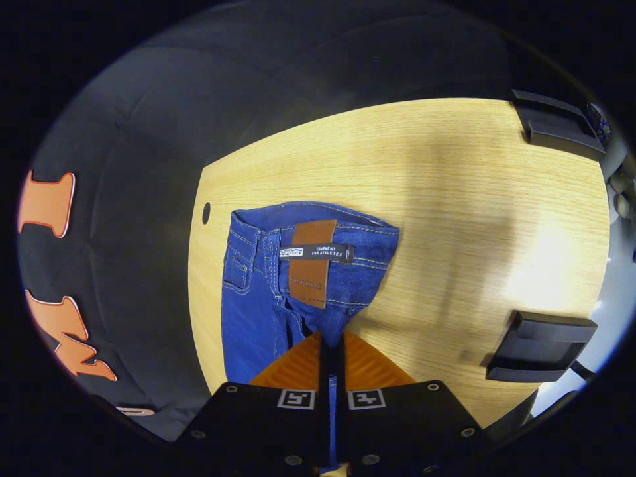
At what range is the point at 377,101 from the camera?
613mm

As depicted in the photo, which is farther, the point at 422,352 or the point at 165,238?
the point at 165,238

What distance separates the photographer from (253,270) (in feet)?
0.910

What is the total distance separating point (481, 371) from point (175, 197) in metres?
0.762

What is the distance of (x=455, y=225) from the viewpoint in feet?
0.435

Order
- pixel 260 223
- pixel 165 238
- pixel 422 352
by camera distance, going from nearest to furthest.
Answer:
pixel 422 352
pixel 260 223
pixel 165 238

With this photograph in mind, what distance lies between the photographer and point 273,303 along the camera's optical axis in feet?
0.769

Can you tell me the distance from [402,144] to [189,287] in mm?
700

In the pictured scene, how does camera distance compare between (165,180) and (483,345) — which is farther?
(165,180)

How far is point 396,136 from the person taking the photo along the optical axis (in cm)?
16.9

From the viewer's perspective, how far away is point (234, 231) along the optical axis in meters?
0.325

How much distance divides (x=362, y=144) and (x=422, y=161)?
0.070 meters

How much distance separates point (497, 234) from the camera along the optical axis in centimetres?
10.9

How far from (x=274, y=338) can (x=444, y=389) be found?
0.719ft

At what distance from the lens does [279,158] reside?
0.293 metres

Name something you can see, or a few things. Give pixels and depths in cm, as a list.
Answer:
- light wood-grain table (466, 218): 12.7 cm

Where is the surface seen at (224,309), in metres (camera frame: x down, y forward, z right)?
(0.144, 0.344, -0.171)

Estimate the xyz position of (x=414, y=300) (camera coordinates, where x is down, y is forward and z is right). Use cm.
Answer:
(5.4, 14.8, 7.5)
